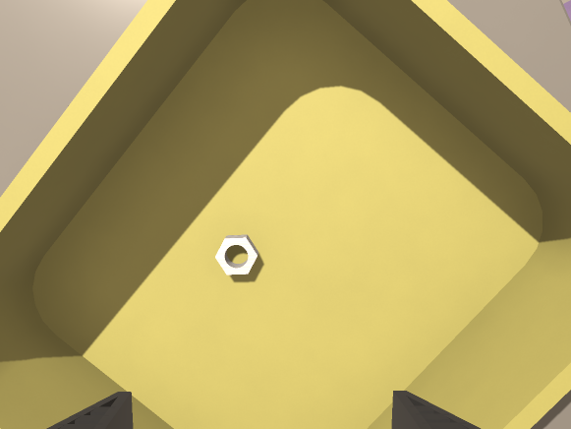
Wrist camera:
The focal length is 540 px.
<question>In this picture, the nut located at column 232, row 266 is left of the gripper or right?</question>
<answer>Should be left.</answer>
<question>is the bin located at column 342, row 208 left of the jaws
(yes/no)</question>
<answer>No</answer>
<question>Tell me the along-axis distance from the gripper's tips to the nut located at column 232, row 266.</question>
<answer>151 millimeters or so.</answer>
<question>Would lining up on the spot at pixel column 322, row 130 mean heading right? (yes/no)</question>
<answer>Yes</answer>
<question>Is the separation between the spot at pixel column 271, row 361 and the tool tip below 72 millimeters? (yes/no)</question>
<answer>No</answer>
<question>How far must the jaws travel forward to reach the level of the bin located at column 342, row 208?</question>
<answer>Roughly 156 millimeters.</answer>
